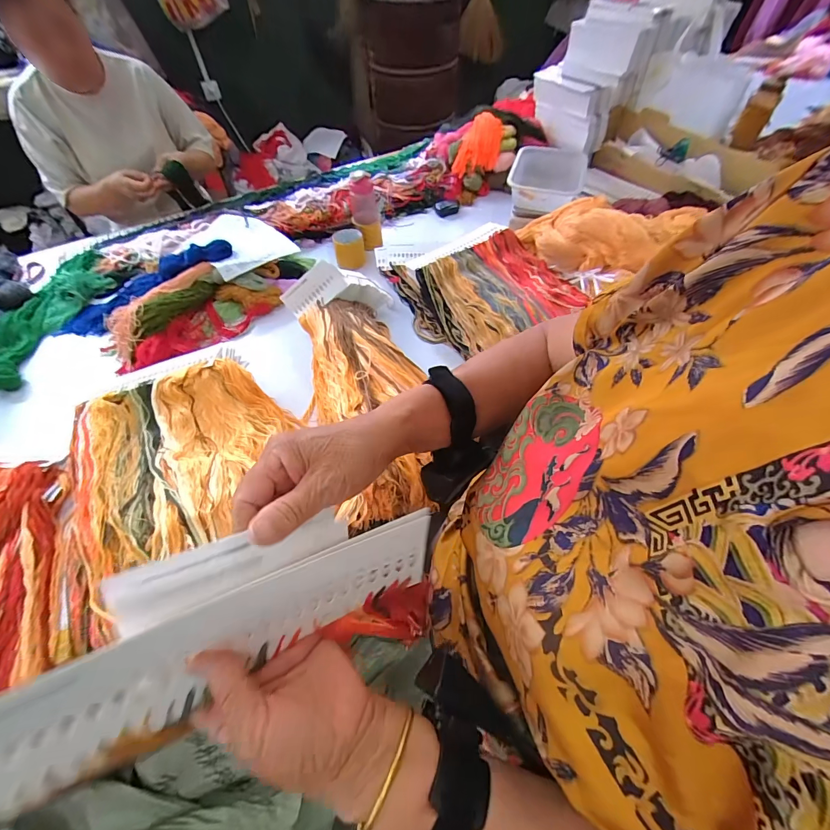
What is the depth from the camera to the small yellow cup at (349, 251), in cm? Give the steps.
Opposite edges: (350, 228), (350, 270)
Physical span across the view ≈ 11.8 cm
Span in the image = 270 - 228 = 42 px
Focal length ≈ 370 px
Depth = focal length × physical span / span in the image = 370 × 11.8 / 42 = 104.0 cm
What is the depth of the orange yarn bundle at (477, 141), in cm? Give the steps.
Opposite edges: (486, 111), (461, 178)
Physical span across the view ≈ 24.5 cm
Span in the image = √((486 - 461)² + (178 - 111)²) = 72 px
Depth = focal length × physical span / span in the image = 370 × 24.5 / 72 = 125.9 cm
